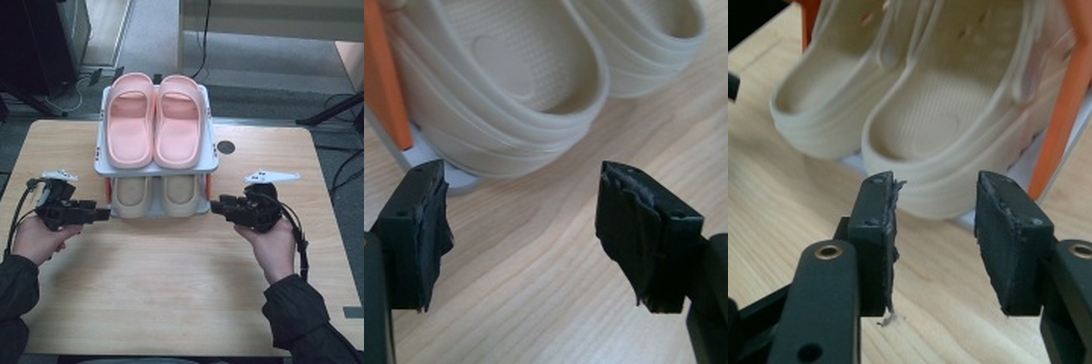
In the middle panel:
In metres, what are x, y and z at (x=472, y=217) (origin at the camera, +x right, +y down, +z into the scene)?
(-0.038, 0.018, 0.166)

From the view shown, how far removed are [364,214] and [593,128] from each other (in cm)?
15.8

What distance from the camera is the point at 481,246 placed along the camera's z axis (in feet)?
0.54

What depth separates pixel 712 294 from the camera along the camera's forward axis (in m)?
0.07

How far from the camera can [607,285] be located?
19.1 cm

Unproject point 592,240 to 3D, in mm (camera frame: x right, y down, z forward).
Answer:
(26, 34, 198)

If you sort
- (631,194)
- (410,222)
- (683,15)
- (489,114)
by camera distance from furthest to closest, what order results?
(683,15) > (489,114) > (631,194) > (410,222)

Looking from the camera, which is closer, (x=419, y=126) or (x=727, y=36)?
(x=419, y=126)

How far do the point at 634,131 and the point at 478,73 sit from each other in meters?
0.16

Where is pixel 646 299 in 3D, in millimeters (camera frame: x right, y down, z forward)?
(24, 29, 85)

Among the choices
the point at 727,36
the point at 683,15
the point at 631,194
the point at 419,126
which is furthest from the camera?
the point at 727,36

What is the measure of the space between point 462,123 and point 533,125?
0.03 meters

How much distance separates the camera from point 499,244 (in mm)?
168

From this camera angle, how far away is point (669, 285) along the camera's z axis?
0.273ft

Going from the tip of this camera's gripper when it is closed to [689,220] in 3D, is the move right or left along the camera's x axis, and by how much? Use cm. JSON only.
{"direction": "right", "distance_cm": 4.0}

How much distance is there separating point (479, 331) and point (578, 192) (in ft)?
0.33

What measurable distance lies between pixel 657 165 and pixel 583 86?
111 millimetres

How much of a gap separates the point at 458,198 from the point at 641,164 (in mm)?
135

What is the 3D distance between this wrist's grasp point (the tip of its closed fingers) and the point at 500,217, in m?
0.07

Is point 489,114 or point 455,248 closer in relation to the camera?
point 489,114

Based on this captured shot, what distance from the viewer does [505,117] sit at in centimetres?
13.0

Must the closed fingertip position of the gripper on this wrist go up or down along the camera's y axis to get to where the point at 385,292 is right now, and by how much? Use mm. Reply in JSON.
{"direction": "down", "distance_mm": 18}

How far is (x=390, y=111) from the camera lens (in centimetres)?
13.5

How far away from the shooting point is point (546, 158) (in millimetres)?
155

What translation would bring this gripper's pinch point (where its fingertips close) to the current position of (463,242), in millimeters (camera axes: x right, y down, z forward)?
(-32, 28, 47)

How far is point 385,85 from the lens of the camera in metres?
0.13

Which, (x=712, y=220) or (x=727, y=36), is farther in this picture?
(x=727, y=36)
